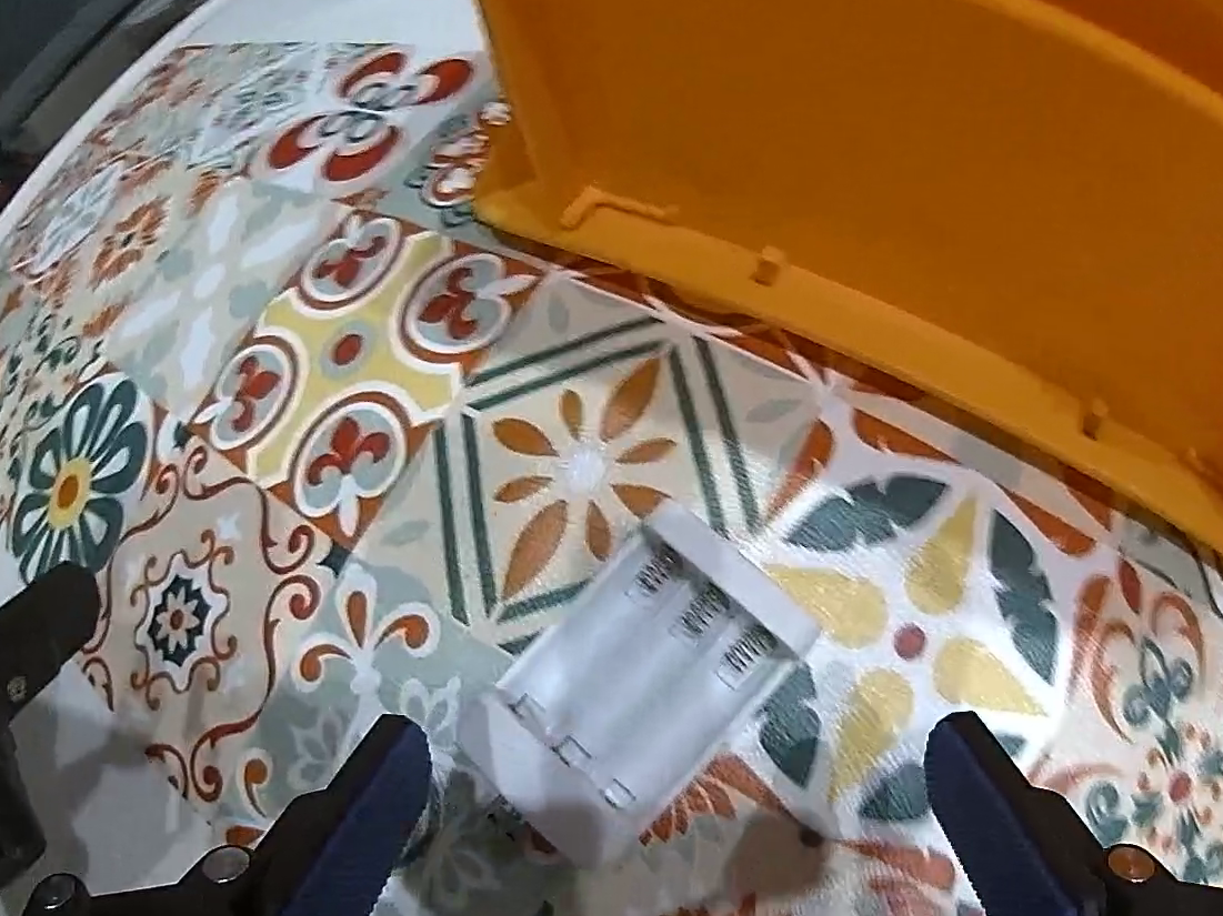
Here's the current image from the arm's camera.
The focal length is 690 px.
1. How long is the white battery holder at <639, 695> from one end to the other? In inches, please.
2.9in.
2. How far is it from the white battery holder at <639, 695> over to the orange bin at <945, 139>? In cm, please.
13.2cm.
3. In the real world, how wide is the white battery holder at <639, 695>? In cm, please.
4.6cm.
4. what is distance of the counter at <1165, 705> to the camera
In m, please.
0.147m.
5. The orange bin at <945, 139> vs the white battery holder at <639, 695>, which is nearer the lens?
The orange bin.
